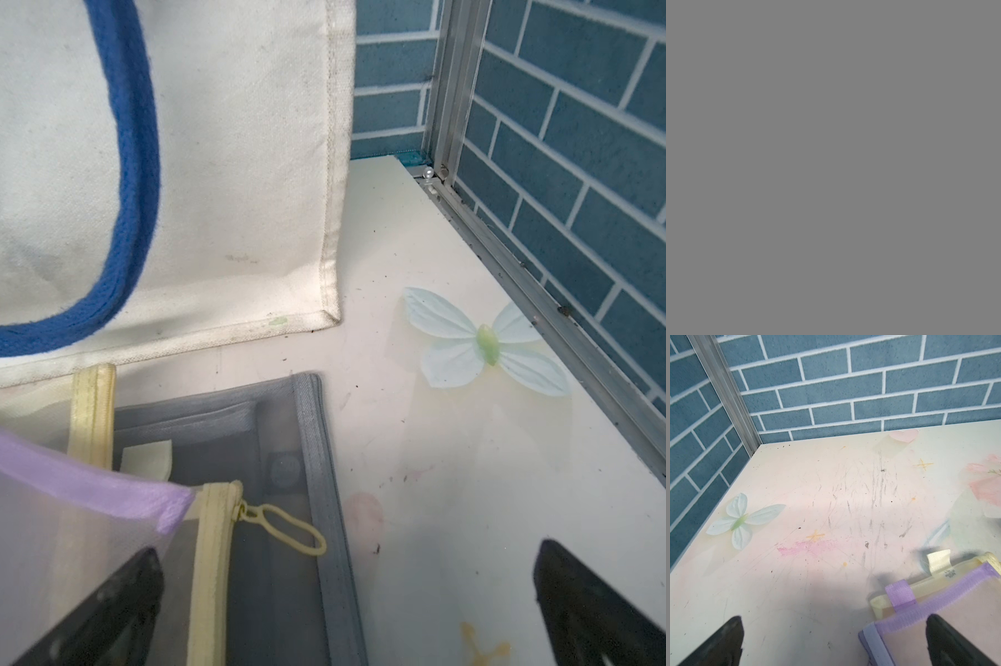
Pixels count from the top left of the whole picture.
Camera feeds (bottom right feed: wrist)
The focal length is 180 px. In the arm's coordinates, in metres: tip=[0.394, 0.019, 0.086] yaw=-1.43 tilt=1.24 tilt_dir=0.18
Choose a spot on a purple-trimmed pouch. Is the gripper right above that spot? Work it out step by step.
Purple-trimmed pouch: at (977, 622)
Where the gripper would land: (847, 650)
Error right in the image ≈ 0.106 m
Error up in the image ≈ 0.013 m
Image right, in the arm's axes = (cos(yaw), sin(yaw)) = (cos(-1.43), sin(-1.43)) = (0.140, -0.990)
Image up, in the arm's axes = (-sin(yaw), cos(yaw)) = (0.990, 0.140)
Move = error right · image right + error up · image up = 0.106 · (0.140, -0.990) + 0.013 · (0.990, 0.140) = (0.028, -0.103) m
New position = tip + move = (0.394, 0.019) + (0.028, -0.103) = (0.422, -0.084) m
Length of the move = √(0.028² + (-0.103)²) = 0.107 m
Lined up (within 0.02 m)? 0.107 ≥ 0.02, so no
